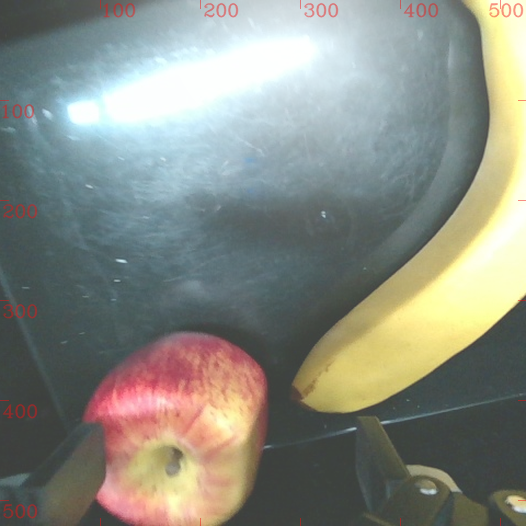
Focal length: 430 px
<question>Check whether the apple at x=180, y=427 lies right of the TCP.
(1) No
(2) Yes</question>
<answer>(1)</answer>
